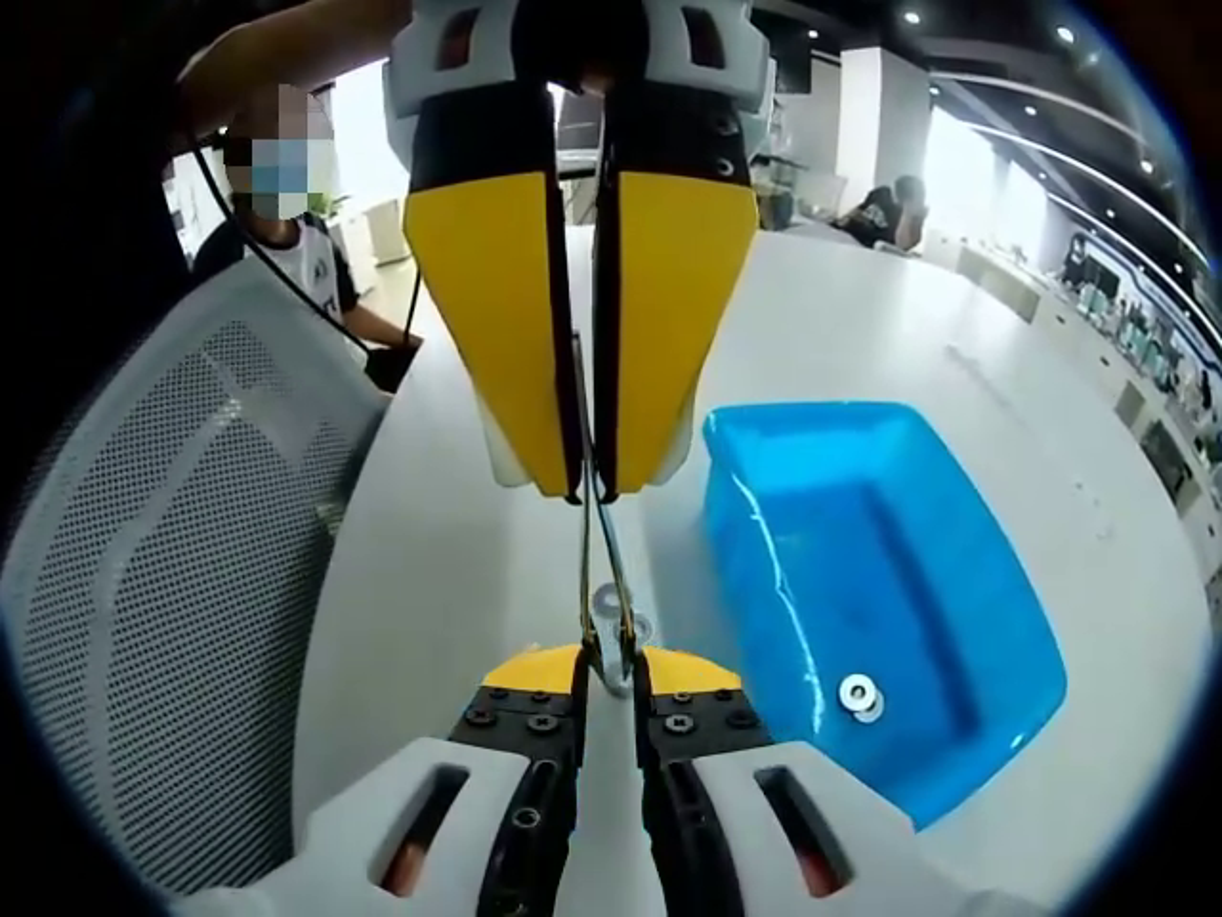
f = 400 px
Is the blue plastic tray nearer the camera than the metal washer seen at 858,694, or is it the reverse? the metal washer
